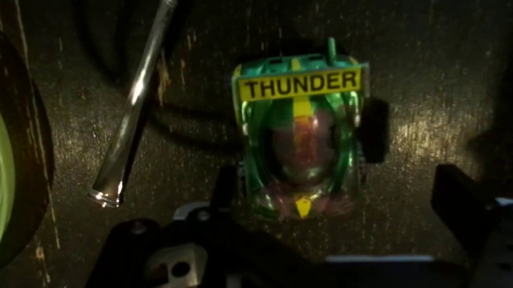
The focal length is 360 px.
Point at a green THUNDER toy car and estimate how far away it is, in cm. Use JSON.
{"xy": [300, 92], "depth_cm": 13.6}
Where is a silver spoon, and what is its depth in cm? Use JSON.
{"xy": [106, 193], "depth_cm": 19.3}
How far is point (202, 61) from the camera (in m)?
0.179
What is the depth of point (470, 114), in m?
0.186
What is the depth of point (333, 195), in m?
0.154
